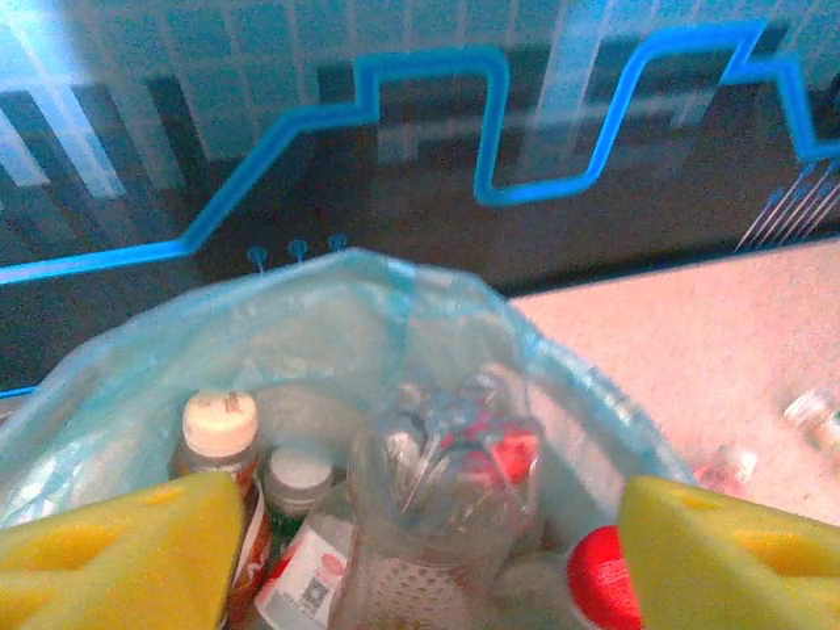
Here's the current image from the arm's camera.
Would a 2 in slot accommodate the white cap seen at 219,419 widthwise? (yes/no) yes
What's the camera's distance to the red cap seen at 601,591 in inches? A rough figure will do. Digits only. 6
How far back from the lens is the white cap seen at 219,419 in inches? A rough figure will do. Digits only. 9
